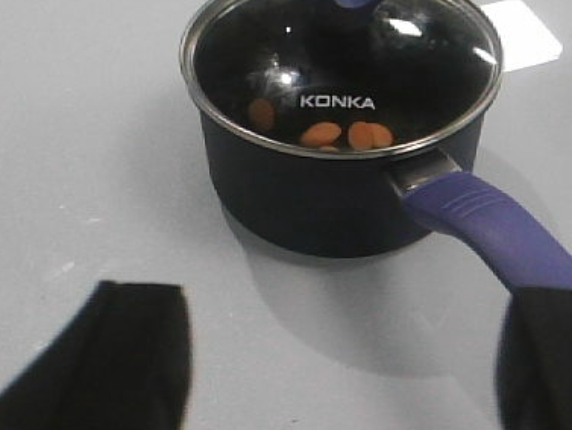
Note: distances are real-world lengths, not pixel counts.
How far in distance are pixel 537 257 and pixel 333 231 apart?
134 mm

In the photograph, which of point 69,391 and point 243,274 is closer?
point 69,391

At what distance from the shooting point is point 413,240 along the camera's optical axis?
419 mm

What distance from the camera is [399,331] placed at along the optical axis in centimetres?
38.7

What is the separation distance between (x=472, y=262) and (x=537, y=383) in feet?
1.062

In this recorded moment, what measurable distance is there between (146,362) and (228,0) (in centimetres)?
37.0

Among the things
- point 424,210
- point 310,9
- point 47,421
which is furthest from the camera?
point 310,9

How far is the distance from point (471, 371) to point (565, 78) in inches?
9.67

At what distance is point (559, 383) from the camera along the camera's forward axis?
9.3 centimetres

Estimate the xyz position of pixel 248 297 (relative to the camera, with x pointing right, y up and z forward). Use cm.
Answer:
(-2.0, -4.4, 40.5)

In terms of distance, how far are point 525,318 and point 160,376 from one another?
0.050 m

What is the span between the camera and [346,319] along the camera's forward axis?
1.290 feet

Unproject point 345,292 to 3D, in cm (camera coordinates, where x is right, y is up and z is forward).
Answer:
(3.2, -4.2, 40.4)

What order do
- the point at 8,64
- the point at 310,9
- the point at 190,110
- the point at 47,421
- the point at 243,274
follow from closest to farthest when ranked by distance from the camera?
the point at 47,421 → the point at 310,9 → the point at 243,274 → the point at 190,110 → the point at 8,64

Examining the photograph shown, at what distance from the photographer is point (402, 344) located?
382 millimetres

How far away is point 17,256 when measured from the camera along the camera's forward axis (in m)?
0.432

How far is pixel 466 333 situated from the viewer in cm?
38.3

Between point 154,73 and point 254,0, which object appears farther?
point 154,73

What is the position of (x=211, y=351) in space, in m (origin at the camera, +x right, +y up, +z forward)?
(-0.037, -0.068, 0.385)

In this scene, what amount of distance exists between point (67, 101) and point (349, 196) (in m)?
0.246

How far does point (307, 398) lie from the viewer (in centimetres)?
36.6

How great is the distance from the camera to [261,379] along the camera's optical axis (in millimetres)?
374

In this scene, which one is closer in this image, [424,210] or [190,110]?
[424,210]
